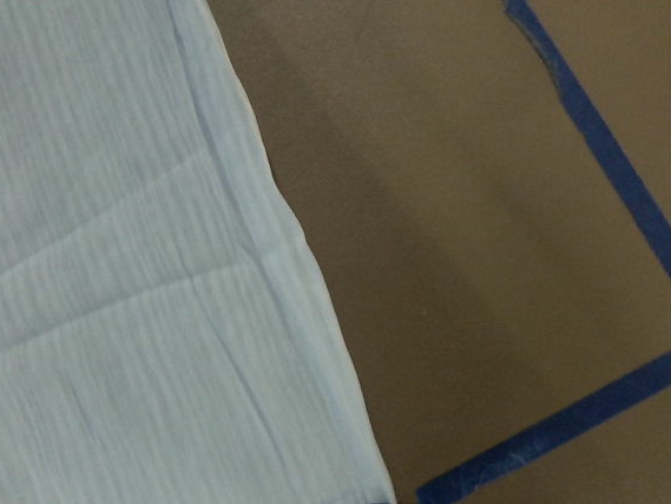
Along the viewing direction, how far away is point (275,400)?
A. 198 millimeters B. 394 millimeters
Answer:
A. 198 millimeters
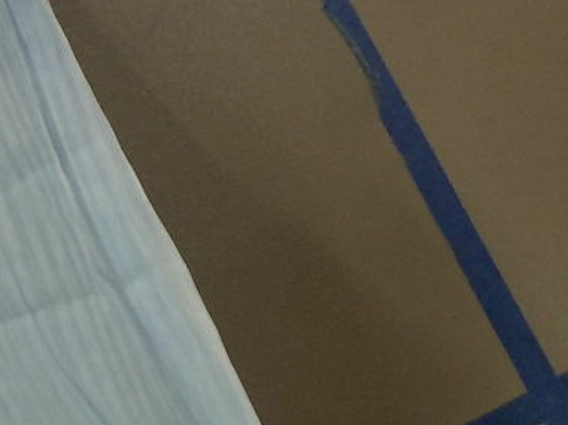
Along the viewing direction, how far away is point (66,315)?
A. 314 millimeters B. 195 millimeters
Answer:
B. 195 millimeters
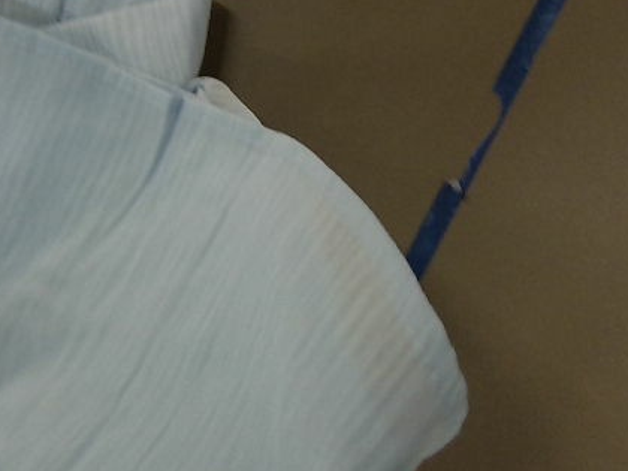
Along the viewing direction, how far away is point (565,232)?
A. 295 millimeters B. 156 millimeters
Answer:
A. 295 millimeters
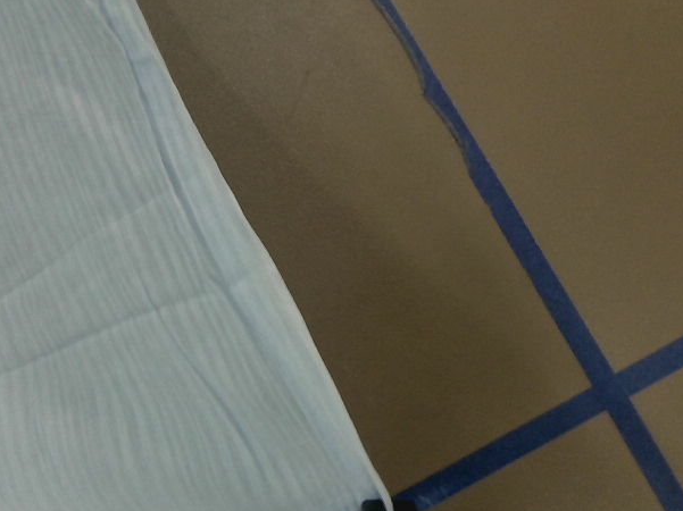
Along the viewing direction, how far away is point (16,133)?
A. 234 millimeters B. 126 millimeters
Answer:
A. 234 millimeters
